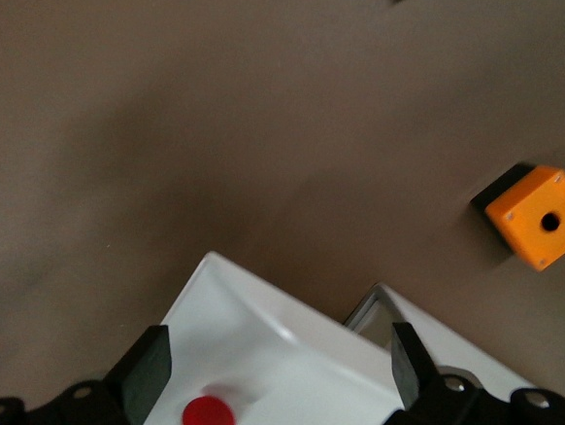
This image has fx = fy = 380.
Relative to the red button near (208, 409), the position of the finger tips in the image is higher.
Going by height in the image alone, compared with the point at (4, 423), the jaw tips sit higher.
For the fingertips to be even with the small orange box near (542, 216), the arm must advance 8.0 inches.
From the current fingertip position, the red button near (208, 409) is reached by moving 2.3 inches left, 4.3 inches down and 3.7 inches forward.
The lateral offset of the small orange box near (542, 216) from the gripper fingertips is 9.6 inches right.
